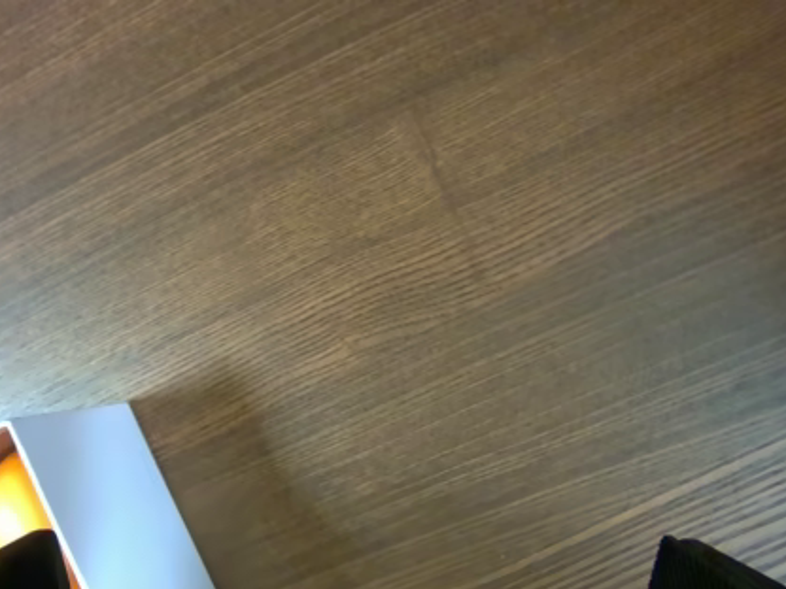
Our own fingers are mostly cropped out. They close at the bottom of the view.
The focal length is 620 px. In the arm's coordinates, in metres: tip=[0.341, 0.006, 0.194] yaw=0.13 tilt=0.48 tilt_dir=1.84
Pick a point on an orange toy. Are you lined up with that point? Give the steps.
Orange toy: at (8, 516)
Spot straight below the gripper: (407, 428)
Error right in the picture ≈ -0.164 m
Error up in the picture ≈ -0.034 m
Picture right, in the arm's axes = (cos(yaw), sin(yaw)) = (cos(0.13), sin(0.13)) = (0.992, 0.130)
Picture up, in the arm's axes = (-sin(yaw), cos(yaw)) = (-0.130, 0.992)
Move = error right * picture right + error up * picture up = -0.164 * (0.992, 0.130) + (-0.034) * (-0.130, 0.992) = (-0.158, -0.055) m
Target = tip + move = (0.341, 0.006) + (-0.158, -0.055) = (0.183, -0.049) m
Distance to move = sqrt((-0.158)^2 + (-0.055)^2) = 0.167 m
Lined up (within 0.02 m)? 0.167 >= 0.02, so no
